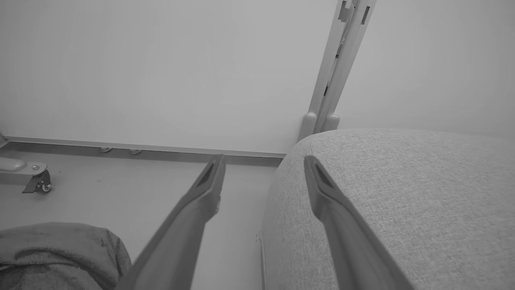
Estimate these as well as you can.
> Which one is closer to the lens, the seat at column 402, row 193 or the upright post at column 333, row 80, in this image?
the seat
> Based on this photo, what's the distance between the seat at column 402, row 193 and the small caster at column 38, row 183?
approximately 825 millimeters
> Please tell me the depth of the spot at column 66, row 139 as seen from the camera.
approximately 592 millimeters
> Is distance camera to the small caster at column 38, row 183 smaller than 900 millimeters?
yes
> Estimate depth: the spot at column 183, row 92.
approximately 518 millimeters
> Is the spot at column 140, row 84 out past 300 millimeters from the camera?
yes
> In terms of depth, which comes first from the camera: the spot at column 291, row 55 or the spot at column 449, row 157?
the spot at column 449, row 157
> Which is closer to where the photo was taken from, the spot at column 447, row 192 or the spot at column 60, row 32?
the spot at column 447, row 192
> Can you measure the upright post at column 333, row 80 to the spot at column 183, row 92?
approximately 386 millimeters
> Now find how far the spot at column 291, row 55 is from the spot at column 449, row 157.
approximately 373 millimeters
